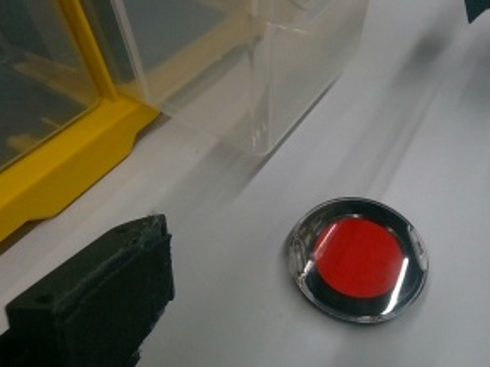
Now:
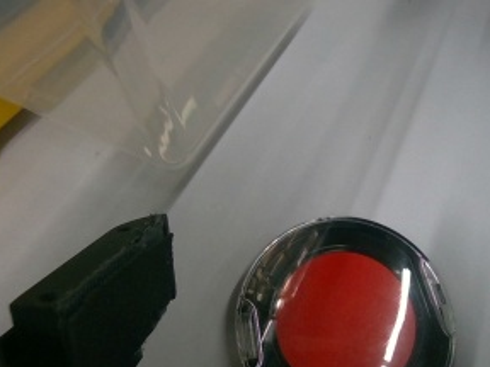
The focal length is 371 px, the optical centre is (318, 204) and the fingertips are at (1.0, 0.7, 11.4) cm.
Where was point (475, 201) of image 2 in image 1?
[450, 200]
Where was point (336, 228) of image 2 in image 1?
[354, 203]
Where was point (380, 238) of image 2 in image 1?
[383, 213]
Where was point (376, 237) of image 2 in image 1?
[381, 212]
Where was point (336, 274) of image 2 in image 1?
[353, 231]
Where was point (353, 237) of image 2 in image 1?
[365, 209]
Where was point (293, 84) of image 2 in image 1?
[330, 117]
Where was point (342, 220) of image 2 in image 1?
[359, 200]
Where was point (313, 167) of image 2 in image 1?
[340, 171]
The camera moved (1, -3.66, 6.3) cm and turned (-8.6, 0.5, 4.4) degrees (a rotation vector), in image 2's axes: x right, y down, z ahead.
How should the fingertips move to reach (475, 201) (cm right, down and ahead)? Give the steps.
In image 1: (450, 200)
Lens distortion: small
With the camera's turn undone = (450, 200) rotated by (8.6, -0.5, -4.4) degrees = (445, 134)
Parallax in y = 134 - 201 = -67 px
Pixels from centre = 134 - 204 = -70 px
Depth = (focal length · move down - pixels from centre · move ahead) / parallax = (371 · (-3.66) - (-70) · 6.3) / (-67) = (-1357.86 - (-441)) / (-67) = -916.86 / (-67) = 13.7 cm
Right of the camera = (x - centre x) · depth / focal length = (475 - 318) · 13.7 / 371 = 5.8 cm
Down from the camera = (y - centre y) · depth / focal length = (201 - 204) · 13.7 / 371 = -0.1 cm
From the fingertips = (right, down, depth) - fingertips = (5.8, -0.1, 13.7) - (1.0, 0.7, 11.4) = (4.8, -0.8, 2.3) cm
Between the fingers? no
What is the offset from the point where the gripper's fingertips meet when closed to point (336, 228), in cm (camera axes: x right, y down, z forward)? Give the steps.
In image 1: (354, 203)
Lens distortion: small
With the camera's turn undone = (354, 203) rotated by (8.6, -0.5, -4.4) degrees = (349, 144)
Parallax in y = 144 - 228 = -84 px
Pixels from centre = 144 - 204 = -60 px
Depth = (focal length · move down - pixels from centre · move ahead) / parallax = (371 · (-3.66) - (-60) · 6.3) / (-84) = (-1357.86 - (-378)) / (-84) = -979.86 / (-84) = 11.7 cm
Right of the camera = (x - centre x) · depth / focal length = (336 - 318) · 11.7 / 371 = 0.6 cm
Down from the camera = (y - centre y) · depth / focal length = (228 - 204) · 11.7 / 371 = 0.8 cm
From the fingertips = (right, down, depth) - fingertips = (0.6, 0.8, 11.7) - (1.0, 0.7, 11.4) = (-0.4, 0.1, 0.3) cm
Between the fingers? yes
